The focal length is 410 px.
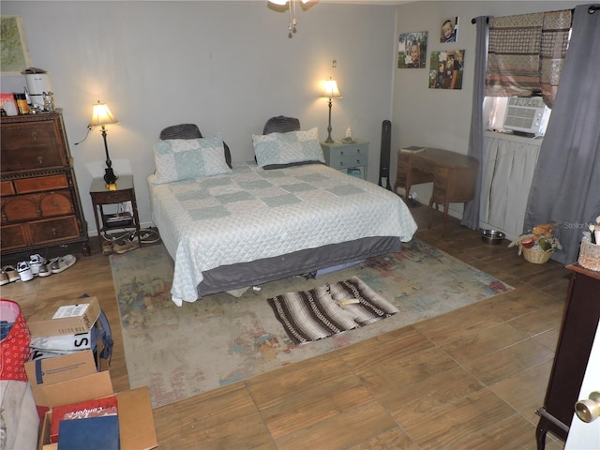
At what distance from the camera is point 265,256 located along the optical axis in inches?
118

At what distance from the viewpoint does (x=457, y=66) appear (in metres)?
4.30

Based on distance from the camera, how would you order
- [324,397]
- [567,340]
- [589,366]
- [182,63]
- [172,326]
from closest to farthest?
[589,366]
[567,340]
[324,397]
[172,326]
[182,63]

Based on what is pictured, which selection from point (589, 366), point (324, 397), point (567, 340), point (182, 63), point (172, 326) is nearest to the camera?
point (589, 366)

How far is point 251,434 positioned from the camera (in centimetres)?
200

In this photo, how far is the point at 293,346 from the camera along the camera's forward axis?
2.62 m

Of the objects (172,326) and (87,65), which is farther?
(87,65)

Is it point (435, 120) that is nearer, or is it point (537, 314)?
point (537, 314)

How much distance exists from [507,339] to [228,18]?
3.98m

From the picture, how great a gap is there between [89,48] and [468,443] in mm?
4396

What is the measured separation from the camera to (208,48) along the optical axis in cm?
434

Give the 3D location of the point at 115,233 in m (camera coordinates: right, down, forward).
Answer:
(-1.97, 0.10, 4.39)

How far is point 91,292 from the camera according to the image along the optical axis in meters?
3.29

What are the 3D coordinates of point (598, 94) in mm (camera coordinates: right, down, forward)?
(2189, -959, 3006)

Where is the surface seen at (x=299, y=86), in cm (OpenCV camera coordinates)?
(-1, -165, 489)

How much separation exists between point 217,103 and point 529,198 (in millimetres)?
3287

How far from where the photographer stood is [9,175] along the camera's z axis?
137 inches

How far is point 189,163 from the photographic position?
400 cm

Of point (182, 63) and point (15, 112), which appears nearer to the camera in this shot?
point (15, 112)

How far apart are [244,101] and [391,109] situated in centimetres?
202

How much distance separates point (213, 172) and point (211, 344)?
1967mm

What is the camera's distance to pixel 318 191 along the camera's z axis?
11.6 feet

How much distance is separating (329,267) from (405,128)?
8.72ft
